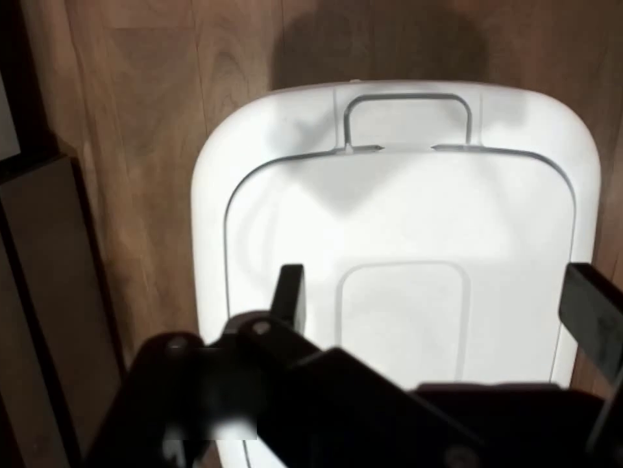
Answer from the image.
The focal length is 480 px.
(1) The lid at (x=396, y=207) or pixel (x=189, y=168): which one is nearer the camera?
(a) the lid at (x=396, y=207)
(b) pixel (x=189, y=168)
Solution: a
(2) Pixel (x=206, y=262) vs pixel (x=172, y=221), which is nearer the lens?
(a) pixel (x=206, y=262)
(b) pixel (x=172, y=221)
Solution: a
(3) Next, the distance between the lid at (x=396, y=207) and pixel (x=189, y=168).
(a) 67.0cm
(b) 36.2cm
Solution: a
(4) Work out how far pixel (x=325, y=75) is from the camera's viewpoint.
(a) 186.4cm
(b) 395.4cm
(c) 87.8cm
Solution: c
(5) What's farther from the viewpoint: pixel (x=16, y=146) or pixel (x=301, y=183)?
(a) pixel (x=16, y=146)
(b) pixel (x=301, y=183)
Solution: a
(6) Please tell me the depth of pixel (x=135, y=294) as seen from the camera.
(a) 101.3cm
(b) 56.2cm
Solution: a
